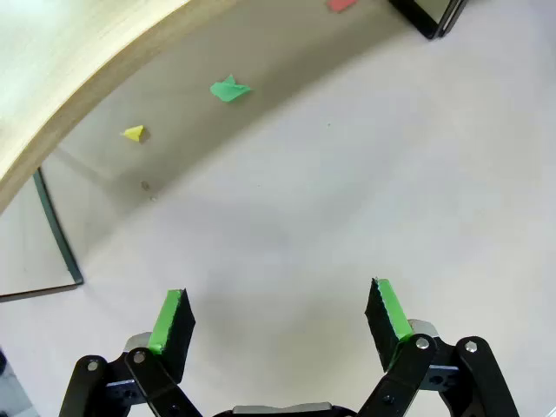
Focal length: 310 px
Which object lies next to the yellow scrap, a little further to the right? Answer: A green scrap lies to the right of the yellow scrap.
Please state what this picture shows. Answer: The picture shows a black gripper with green pads above a pale surface on which a few small coloured scraps lie.
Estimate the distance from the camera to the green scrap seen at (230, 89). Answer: 0.213m
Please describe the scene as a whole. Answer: Two black gripper fingers with bright green pads extend into view from the bottom over a pale, smooth surface. Small yellow, green and red pieces are scattered towards the top, where a shadow falls across the surface. A curved, light wood-coloured edge fills the upper left corner, and dark-edged objects are partly visible at the left and at the top right.
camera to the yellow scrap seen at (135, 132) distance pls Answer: 0.228m
